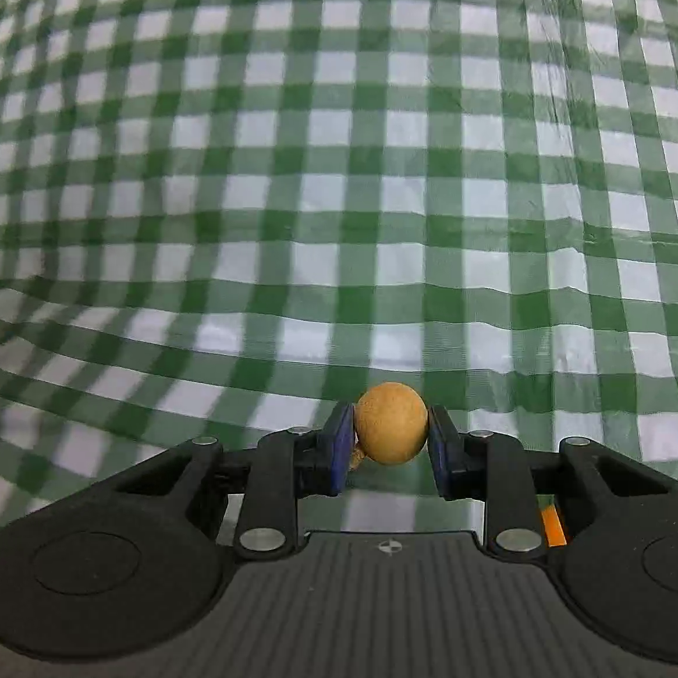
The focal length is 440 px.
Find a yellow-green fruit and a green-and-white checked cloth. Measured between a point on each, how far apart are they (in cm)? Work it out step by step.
Yellow-green fruit: pixel (391, 421), depth ≈ 12.7 cm
Green-and-white checked cloth: pixel (543, 177), depth ≈ 30.9 cm
Difference in the image plane ≈ 17.8 cm
Depth difference = 30.9 − 12.7 = 18.2 cm
Distance = √(difference in the image plane² + depth difference²) = √(17.8² + 18.2²) = 25.5 cm
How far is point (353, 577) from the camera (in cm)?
5.0
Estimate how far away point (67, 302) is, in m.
0.307
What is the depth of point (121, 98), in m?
0.314
